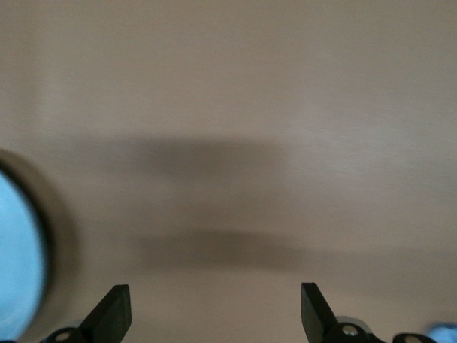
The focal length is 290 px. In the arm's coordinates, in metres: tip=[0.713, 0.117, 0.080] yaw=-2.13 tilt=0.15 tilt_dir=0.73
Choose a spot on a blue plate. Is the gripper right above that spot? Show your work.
Blue plate: pixel (19, 242)
Spot straight below the gripper: (235, 245)
Error right in the picture ~ -0.198 m
Error up in the picture ~ -0.001 m
Picture right, in the arm's axes = (cos(yaw), sin(yaw)) = (cos(-2.13), sin(-2.13)) = (-0.531, -0.848)
Picture up, in the arm's axes = (-sin(yaw), cos(yaw)) = (0.848, -0.531)
Move = error right * picture right + error up * picture up = -0.198 * (-0.531, -0.848) + (-0.001) * (0.848, -0.531) = (0.104, 0.168) m
New position = tip + move = (0.713, 0.117) + (0.104, 0.168) = (0.817, 0.285) m
Distance to move = sqrt(0.104**2 + 0.168**2) = 0.198 m
Lined up (within 0.02 m)? 0.198 >= 0.02, so no
